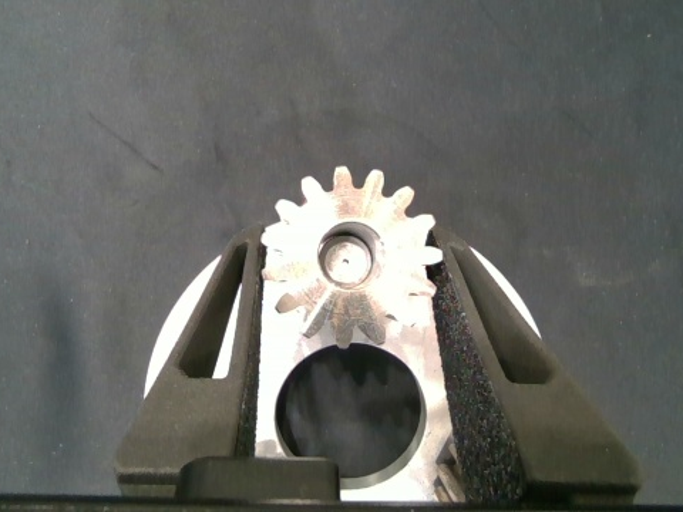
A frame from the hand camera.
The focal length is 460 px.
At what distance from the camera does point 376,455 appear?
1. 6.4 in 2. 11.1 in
1.
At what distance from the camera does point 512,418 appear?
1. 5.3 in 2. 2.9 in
2.
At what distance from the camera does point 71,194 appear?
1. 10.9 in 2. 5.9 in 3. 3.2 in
2.
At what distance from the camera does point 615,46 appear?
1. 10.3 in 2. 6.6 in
2.
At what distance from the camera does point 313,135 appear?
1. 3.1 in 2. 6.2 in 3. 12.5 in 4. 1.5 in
2.
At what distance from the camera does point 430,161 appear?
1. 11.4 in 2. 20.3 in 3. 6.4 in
3.
